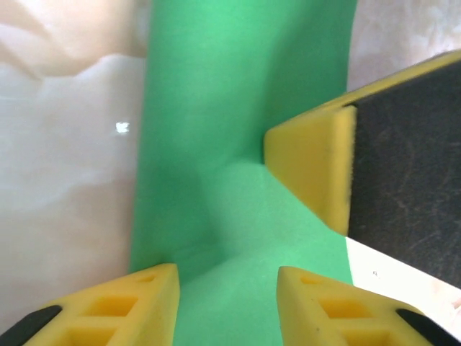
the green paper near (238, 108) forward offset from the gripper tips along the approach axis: 0.029 m.
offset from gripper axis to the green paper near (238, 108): Right: 0.003 m / up: 0.050 m.
